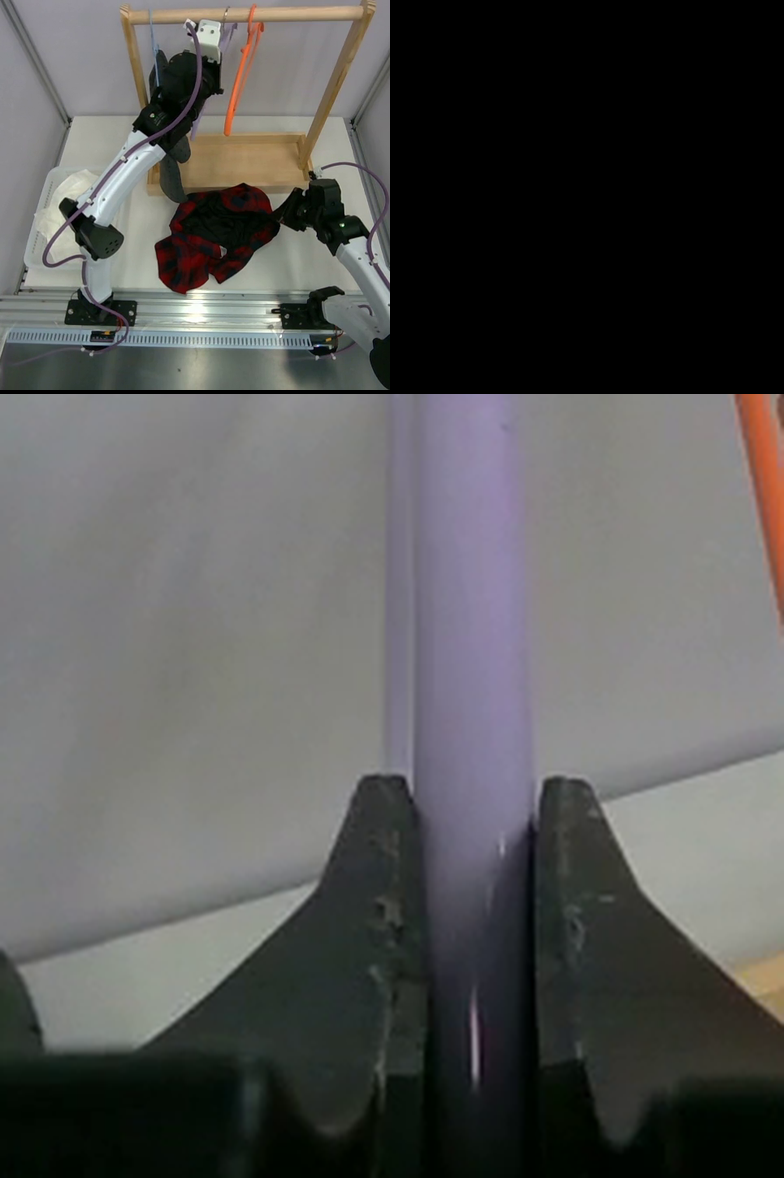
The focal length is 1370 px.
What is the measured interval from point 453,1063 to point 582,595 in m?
0.51

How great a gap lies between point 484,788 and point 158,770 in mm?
491

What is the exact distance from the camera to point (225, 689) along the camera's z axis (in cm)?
58.4

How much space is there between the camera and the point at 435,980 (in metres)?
0.12

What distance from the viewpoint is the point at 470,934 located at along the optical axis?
0.403 feet

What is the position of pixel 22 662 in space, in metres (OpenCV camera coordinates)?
(-0.141, -0.050, 0.538)

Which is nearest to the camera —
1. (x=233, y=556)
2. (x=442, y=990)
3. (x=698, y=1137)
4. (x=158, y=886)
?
(x=698, y=1137)

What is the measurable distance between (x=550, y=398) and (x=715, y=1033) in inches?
18.12

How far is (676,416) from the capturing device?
53.4cm

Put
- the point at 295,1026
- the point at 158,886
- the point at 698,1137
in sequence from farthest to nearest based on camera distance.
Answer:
the point at 158,886 > the point at 295,1026 > the point at 698,1137

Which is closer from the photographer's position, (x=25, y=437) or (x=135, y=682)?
(x=25, y=437)

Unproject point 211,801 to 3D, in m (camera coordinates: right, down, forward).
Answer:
(-0.082, 0.005, 0.641)

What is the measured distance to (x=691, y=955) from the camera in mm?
96

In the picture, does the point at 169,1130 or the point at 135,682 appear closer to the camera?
the point at 169,1130

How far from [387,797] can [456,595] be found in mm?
24

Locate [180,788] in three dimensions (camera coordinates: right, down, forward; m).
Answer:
(-0.094, -0.002, 0.626)

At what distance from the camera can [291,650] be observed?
1.893ft

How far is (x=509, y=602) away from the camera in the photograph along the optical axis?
14.5 centimetres

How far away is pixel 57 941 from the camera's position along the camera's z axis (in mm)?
690

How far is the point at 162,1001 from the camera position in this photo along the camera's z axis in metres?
0.68

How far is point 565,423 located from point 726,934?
280 millimetres

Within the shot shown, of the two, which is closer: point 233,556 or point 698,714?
point 233,556
